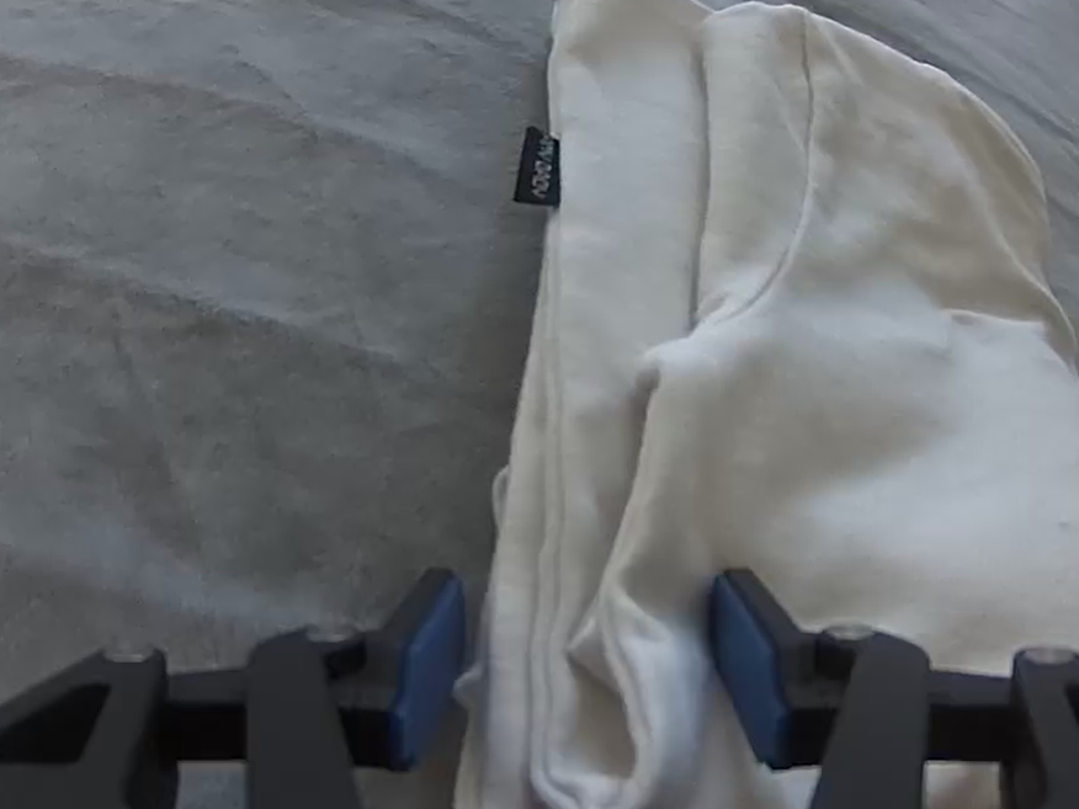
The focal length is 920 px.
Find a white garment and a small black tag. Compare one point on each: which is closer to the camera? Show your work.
White garment: pixel (843, 373), depth ≈ 17.9 cm
Small black tag: pixel (532, 169), depth ≈ 21.1 cm
Compare the depths: 17.9 < 21.1
Closer to the camera: white garment
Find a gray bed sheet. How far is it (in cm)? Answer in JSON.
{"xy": [41, 126], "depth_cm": 17.5}
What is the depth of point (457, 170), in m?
0.214
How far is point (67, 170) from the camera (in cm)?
17.2
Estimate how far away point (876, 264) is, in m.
0.207
